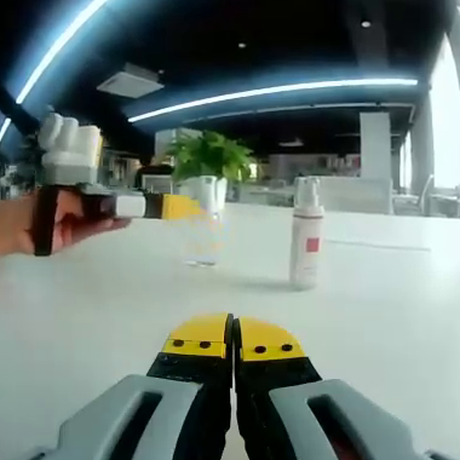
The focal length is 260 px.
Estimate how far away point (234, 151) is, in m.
0.943
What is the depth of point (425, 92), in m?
3.134
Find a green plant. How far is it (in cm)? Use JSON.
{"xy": [208, 154], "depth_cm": 90.7}
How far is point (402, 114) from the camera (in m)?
4.062
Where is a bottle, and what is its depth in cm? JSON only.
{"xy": [308, 210], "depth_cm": 26.6}
